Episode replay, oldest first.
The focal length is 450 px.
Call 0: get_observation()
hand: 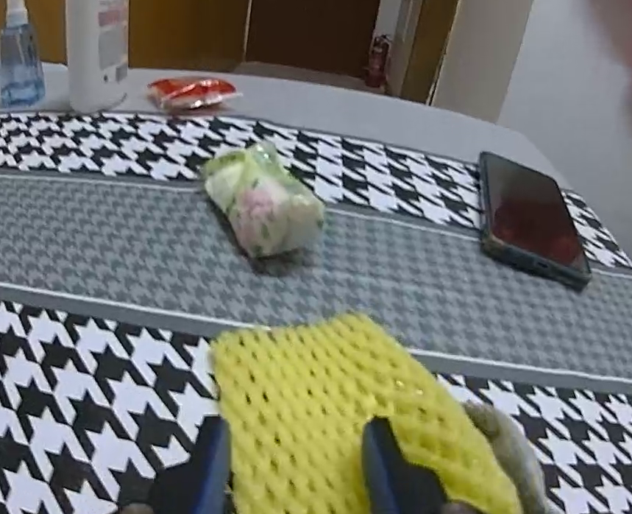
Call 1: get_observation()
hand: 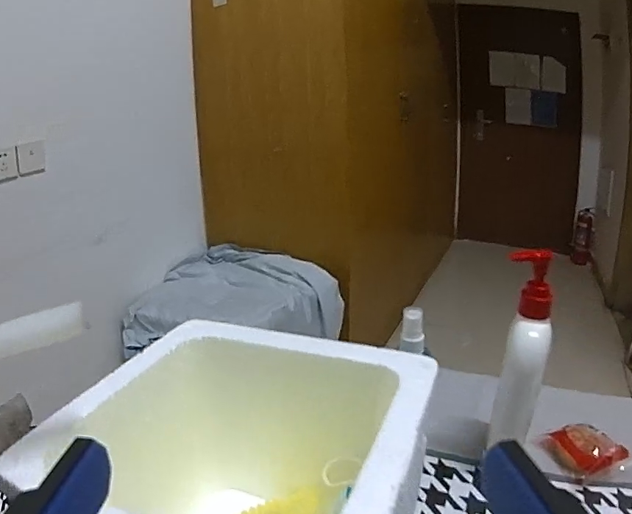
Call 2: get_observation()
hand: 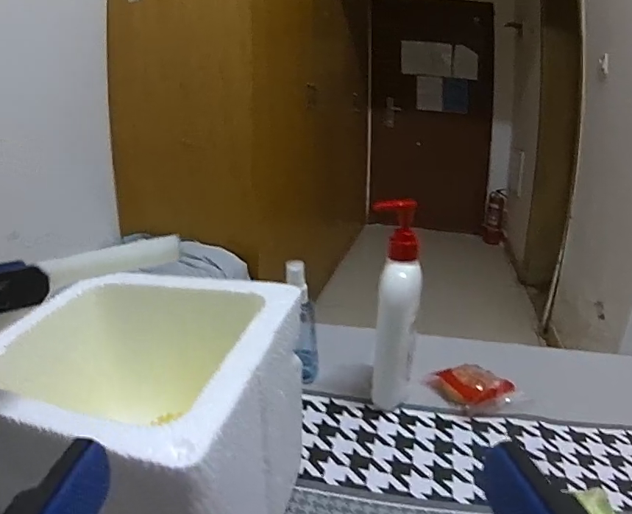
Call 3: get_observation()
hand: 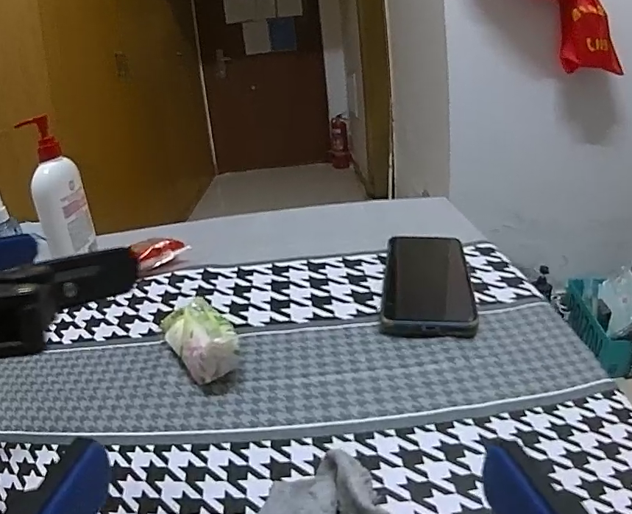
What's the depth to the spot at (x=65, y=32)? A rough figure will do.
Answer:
53 inches
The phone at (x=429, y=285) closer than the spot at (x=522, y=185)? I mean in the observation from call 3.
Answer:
yes
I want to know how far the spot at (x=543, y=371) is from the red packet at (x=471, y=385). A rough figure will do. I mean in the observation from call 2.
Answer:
5 inches
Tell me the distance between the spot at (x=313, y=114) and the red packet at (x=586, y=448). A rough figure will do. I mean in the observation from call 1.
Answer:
50 inches
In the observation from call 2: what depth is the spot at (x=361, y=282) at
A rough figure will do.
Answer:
108 inches
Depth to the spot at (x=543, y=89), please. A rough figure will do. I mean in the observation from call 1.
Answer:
125 inches
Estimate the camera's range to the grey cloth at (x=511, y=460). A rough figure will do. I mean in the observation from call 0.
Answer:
4 inches
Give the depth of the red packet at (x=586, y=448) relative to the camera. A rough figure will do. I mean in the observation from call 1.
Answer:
13 inches
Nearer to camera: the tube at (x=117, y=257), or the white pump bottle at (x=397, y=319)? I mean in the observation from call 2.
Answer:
the tube
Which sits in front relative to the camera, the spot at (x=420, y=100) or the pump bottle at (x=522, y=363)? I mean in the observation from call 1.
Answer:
the pump bottle at (x=522, y=363)
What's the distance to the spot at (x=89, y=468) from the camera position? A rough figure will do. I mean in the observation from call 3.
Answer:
4 inches
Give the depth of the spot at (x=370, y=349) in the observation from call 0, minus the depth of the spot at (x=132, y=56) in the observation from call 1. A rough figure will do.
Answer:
-44 inches
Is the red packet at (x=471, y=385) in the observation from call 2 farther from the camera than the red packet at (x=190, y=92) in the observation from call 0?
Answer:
yes
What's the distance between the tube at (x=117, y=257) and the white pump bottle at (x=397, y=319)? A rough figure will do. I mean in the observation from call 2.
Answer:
10 inches
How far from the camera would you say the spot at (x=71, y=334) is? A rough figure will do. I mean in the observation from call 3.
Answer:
15 inches
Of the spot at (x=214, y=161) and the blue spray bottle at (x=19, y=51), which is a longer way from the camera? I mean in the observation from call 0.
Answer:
the blue spray bottle at (x=19, y=51)
